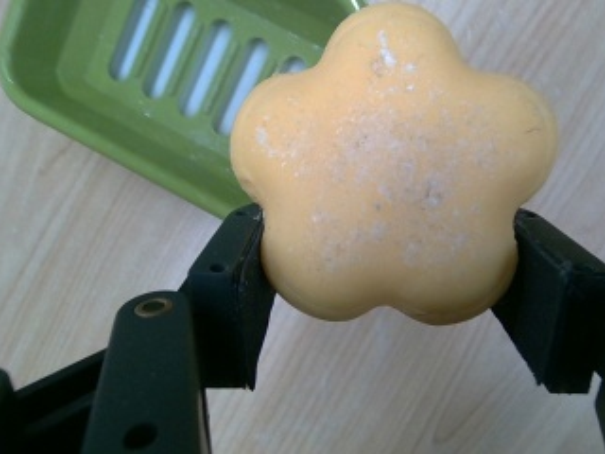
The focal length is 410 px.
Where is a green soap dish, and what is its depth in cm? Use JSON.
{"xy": [133, 70], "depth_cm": 17.1}
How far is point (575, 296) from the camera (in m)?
0.069
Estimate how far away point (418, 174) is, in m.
0.070
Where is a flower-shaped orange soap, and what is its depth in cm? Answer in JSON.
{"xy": [392, 146], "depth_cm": 6.9}
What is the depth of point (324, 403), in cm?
19.3
